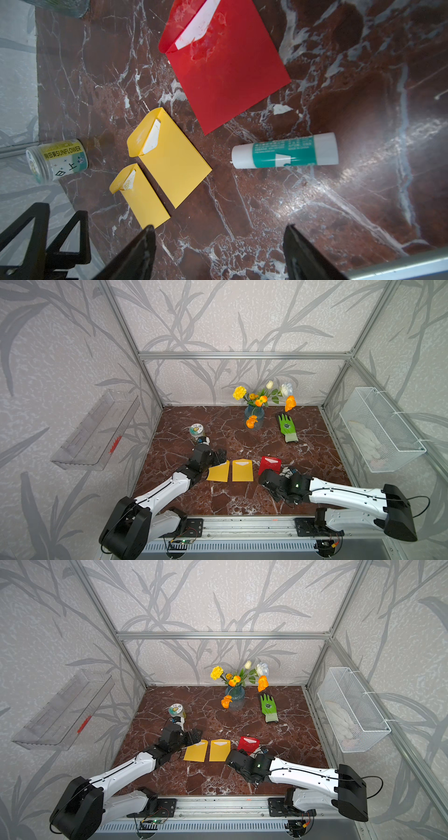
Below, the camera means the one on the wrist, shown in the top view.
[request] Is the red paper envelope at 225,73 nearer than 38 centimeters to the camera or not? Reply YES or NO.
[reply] YES
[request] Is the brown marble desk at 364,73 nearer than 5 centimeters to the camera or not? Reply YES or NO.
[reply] NO
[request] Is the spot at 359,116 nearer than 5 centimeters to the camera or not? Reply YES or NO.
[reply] NO
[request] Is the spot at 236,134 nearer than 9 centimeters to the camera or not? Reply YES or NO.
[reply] NO
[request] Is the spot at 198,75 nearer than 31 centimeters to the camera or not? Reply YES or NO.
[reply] YES
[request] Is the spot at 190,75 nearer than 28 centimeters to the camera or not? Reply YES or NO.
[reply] YES
